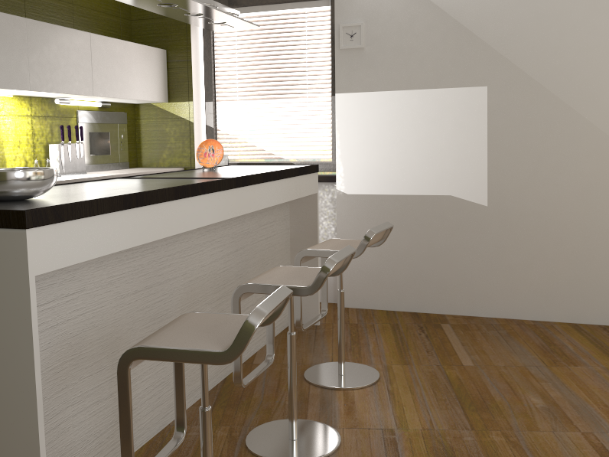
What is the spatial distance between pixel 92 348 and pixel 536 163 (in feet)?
11.0

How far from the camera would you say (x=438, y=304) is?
5.08m

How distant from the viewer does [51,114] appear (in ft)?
15.5

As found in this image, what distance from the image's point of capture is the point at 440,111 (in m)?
4.89

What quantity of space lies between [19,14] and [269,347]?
9.42 ft

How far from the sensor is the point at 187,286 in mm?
3313

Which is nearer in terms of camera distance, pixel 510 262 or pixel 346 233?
pixel 510 262

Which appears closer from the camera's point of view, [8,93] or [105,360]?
[105,360]

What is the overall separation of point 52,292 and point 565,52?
3732 millimetres

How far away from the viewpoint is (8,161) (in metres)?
4.33

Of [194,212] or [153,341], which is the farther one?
[194,212]

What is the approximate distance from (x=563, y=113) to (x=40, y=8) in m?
3.64

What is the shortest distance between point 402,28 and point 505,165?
122 centimetres

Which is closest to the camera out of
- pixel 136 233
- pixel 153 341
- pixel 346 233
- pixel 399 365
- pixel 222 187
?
pixel 153 341

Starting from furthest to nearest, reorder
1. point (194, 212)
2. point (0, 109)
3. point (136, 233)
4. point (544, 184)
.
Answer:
point (544, 184) > point (0, 109) > point (194, 212) > point (136, 233)

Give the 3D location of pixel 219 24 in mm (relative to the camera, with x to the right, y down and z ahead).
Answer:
(-500, -1192, 3938)

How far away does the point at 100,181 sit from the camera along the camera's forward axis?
329 cm

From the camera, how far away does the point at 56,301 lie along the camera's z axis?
2.37 metres

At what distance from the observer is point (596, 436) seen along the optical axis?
9.95 feet

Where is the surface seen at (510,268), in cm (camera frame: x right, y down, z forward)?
(146, 28, 489)

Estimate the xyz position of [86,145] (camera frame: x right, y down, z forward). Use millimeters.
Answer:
(-1663, -635, 5096)

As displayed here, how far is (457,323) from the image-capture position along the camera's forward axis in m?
4.83

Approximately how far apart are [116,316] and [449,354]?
2.20 m
